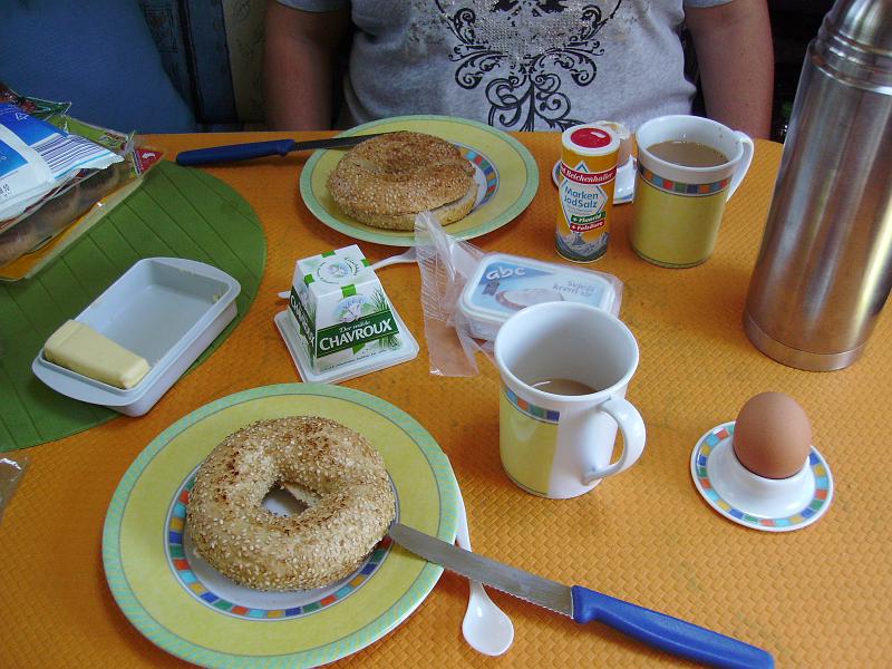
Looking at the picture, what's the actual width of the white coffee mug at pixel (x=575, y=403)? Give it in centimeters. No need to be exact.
7 centimeters
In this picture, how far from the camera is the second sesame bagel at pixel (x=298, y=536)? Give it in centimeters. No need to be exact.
66 centimeters
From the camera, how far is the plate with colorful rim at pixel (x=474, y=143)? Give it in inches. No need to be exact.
39 inches
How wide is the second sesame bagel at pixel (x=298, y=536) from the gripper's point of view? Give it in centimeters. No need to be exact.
11 centimeters
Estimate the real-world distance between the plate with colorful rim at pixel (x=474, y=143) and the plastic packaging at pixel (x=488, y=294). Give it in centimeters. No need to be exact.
21 centimeters
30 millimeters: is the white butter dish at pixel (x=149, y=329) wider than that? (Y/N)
Y
